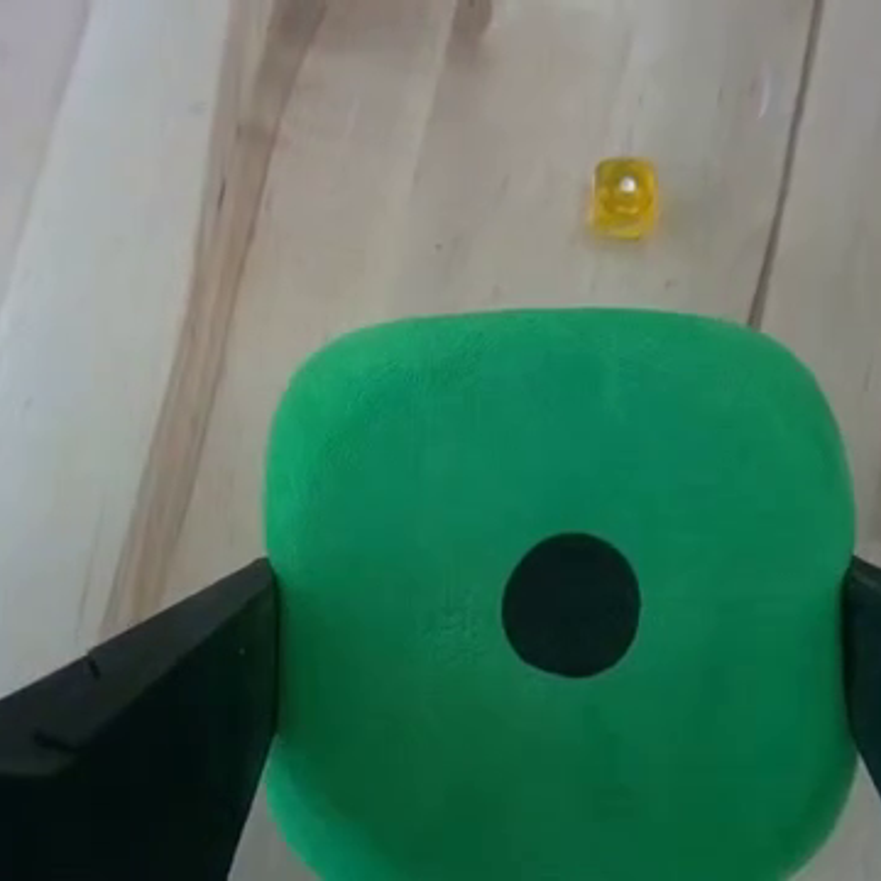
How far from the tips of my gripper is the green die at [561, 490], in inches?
0.7
